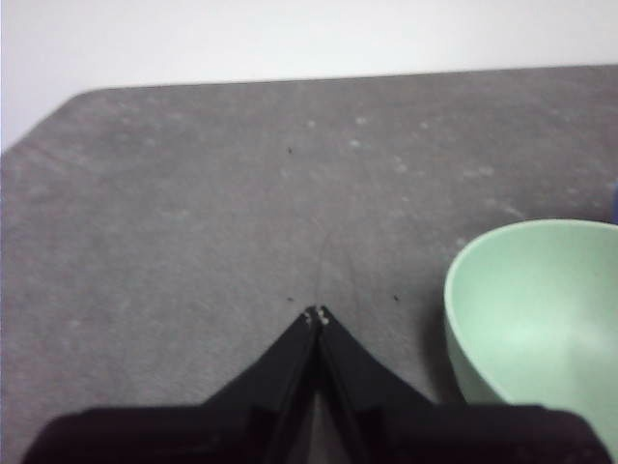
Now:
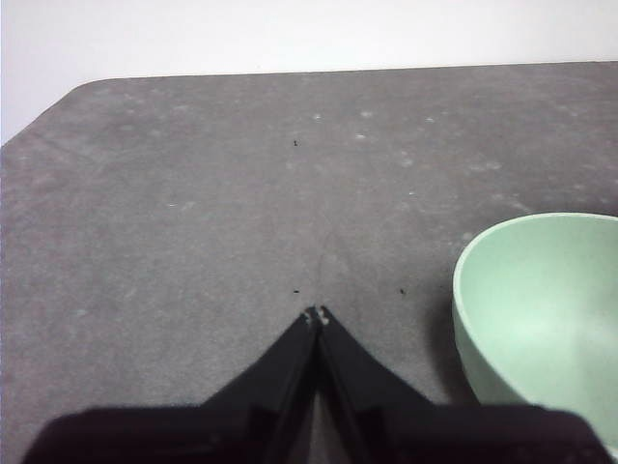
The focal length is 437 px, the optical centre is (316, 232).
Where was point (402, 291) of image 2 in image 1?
[395, 298]
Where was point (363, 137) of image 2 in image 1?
[358, 144]
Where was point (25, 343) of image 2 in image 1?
[19, 355]
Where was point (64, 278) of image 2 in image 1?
[58, 289]
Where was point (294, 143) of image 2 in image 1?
[289, 151]
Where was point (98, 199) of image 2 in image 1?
[92, 209]
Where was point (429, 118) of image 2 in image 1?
[423, 124]
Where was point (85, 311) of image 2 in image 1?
[79, 322]
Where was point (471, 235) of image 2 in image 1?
[464, 241]
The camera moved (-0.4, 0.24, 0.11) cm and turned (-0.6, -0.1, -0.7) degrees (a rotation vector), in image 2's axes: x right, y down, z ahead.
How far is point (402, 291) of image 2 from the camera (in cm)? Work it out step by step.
In image 1: (395, 298)
Lens distortion: small
Without the rotation = (395, 298) rotated by (0.6, 0.1, 0.7) degrees = (395, 294)
Disparity in x = 395 − 402 = -7 px, too small to triangulate
Depth ≈ 30.6 cm
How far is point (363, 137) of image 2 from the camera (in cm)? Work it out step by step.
In image 1: (358, 144)
Lens distortion: small
Without the rotation = (358, 144) rotated by (0.6, 0.1, 0.7) degrees = (360, 140)
Disparity in x = 360 − 363 = -3 px, too small to triangulate
Depth ≈ 51.9 cm
